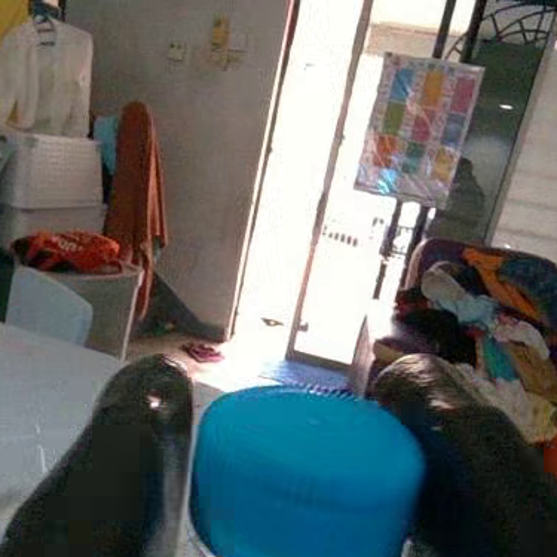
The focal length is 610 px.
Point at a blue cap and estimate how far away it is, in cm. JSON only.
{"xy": [305, 479], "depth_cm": 7.0}
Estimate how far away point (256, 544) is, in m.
0.073
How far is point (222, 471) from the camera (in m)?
0.073
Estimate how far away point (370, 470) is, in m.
0.072
